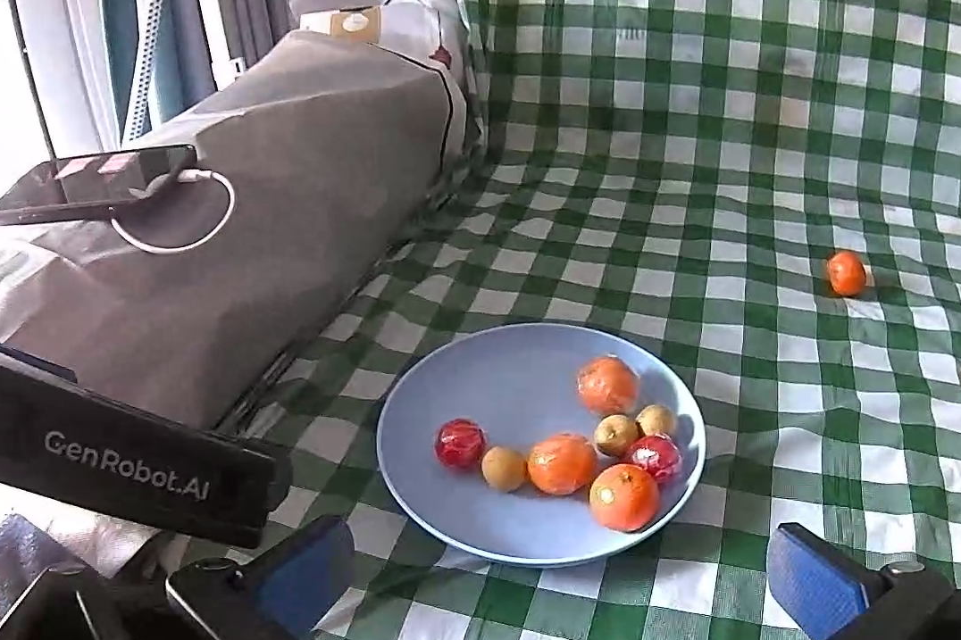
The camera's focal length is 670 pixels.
Operator: Need depth of the orange fruit located at column 561, row 462 from the camera. In centimetres, please. Round it. Number only.
Robot: 36
Operator: How much jaw opening does the orange fruit located at column 561, row 462 require (centimetres)? Round it. Number only.
Robot: 4
Operator: What depth does the camera see the green-checked cloth located at column 759, row 43 at (centimetres)? Round it. Number only.
Robot: 61
Operator: Estimate the true distance between the orange fruit located at column 561, row 462 and the green-checked cloth located at column 759, row 43. In centimetres, please. Round it. Number only.
Robot: 51
